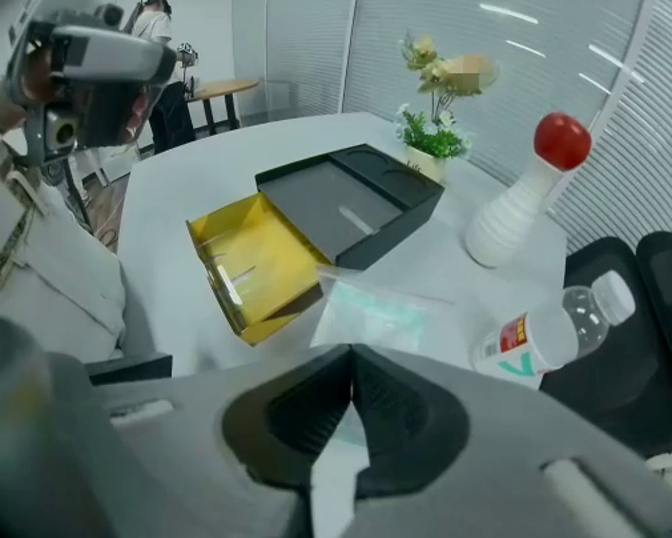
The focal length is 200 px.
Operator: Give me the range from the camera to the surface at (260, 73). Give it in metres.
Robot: Roughly 1.400 metres.
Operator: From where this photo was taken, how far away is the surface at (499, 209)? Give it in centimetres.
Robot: Roughly 24.9 centimetres.
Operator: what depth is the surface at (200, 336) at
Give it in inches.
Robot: Roughly 8.8 inches.
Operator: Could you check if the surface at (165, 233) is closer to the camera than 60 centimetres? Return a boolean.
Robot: True
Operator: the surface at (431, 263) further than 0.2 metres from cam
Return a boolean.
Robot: True
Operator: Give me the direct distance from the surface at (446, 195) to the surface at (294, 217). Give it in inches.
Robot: Roughly 15.7 inches.
